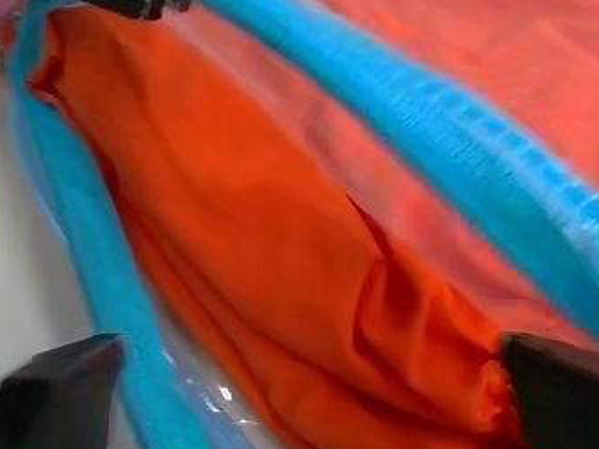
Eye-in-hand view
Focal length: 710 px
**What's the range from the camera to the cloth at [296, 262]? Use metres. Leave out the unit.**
0.130

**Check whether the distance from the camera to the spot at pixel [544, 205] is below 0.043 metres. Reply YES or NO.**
NO.

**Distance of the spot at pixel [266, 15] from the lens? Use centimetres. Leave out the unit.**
11.0

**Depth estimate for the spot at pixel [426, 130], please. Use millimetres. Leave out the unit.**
93

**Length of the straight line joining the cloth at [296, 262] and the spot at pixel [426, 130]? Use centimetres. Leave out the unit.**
4.5

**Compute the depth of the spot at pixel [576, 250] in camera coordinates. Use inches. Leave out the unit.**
3.2

